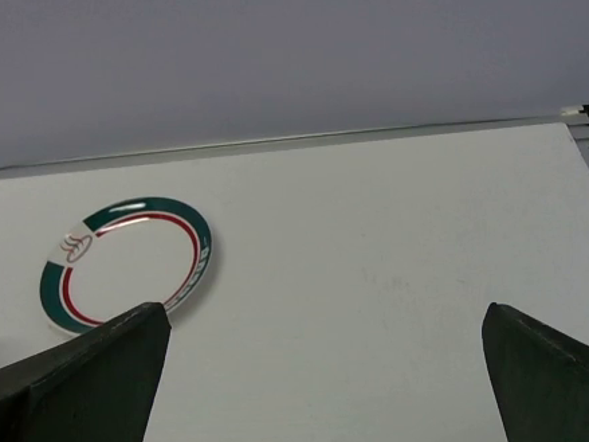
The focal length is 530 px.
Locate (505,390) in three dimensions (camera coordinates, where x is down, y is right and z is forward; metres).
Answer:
(0.041, 0.052, 0.125)

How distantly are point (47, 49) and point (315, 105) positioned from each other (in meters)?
0.340

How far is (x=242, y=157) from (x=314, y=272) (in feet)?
0.748

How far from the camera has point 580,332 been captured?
46.6 cm

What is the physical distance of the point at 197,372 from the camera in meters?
0.506

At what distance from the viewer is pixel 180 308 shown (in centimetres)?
56.2

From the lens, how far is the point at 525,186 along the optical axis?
601mm

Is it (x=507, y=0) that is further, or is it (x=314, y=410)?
(x=507, y=0)

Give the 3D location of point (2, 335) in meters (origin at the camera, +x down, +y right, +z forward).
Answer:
(0.123, -0.315, 0.578)

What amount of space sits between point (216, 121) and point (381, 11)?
0.871 feet

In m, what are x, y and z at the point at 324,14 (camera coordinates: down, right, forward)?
(-0.240, 0.035, 0.620)

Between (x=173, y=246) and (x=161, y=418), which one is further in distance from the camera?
(x=173, y=246)

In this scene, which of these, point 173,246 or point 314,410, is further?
point 173,246

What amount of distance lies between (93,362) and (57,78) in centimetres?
68.2

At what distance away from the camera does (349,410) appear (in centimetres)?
45.0

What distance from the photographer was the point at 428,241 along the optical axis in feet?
1.867

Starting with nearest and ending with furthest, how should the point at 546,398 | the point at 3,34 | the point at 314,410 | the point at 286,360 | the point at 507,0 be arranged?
the point at 546,398, the point at 314,410, the point at 286,360, the point at 507,0, the point at 3,34

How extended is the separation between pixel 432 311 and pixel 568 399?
428 mm

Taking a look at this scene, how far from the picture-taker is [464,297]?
512 millimetres

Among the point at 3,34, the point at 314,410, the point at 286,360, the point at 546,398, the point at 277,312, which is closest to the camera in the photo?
the point at 546,398

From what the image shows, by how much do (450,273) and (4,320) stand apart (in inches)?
19.15

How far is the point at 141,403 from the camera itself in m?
0.130

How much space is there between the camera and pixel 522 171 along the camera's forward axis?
0.617m
